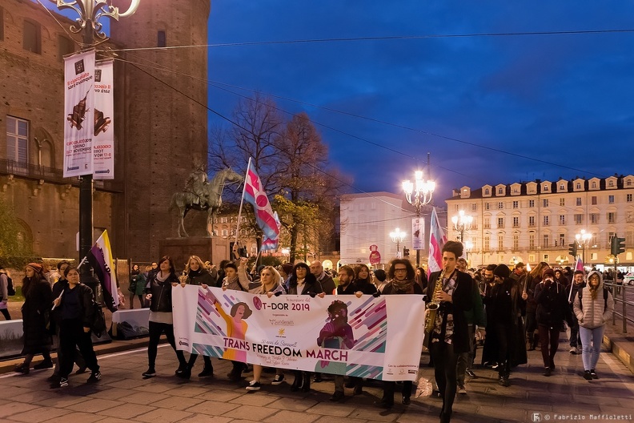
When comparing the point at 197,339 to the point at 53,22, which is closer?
the point at 197,339

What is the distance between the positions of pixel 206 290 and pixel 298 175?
1026 inches

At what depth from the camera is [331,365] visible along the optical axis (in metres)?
6.99

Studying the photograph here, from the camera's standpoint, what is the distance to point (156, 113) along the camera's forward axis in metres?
38.6

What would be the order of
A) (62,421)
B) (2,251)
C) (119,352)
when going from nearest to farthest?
(62,421), (119,352), (2,251)

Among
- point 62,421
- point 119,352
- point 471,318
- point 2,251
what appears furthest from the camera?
point 2,251

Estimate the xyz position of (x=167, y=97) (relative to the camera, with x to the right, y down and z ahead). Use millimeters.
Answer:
(-10319, -7885, 38781)

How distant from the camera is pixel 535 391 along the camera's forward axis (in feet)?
24.5

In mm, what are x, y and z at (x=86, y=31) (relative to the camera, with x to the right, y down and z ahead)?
(-4232, -3293, 10281)

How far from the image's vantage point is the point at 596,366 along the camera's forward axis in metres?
9.46

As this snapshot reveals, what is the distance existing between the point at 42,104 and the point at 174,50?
9.55 m

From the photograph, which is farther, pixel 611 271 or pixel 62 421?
pixel 611 271

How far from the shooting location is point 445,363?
18.0ft

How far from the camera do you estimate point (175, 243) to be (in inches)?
1035

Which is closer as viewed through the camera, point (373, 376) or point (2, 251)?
point (373, 376)

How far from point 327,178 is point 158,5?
16989mm

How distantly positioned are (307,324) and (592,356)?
444 centimetres

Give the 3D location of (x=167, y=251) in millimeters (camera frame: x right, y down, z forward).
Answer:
(-7147, 1897, 26859)

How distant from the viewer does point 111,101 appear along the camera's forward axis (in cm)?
966

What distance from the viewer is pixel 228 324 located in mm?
7930

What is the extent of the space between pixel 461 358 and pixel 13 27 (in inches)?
1325

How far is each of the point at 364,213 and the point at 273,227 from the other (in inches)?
2287

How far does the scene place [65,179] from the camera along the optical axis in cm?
3472
